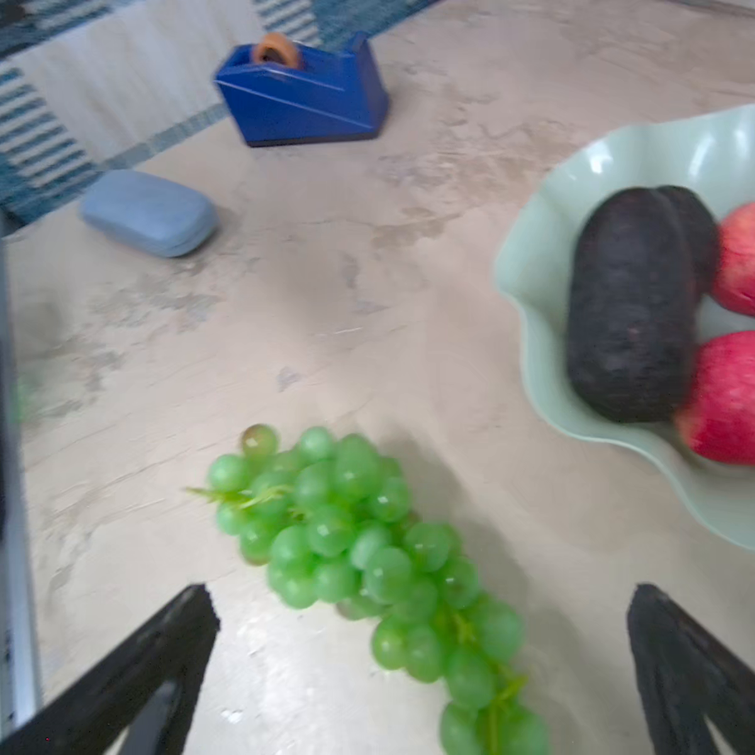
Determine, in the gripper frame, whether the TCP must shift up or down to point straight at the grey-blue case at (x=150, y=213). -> up
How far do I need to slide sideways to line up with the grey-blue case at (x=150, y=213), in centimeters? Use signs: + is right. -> -22.4
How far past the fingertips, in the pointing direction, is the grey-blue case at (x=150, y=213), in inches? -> 12.4
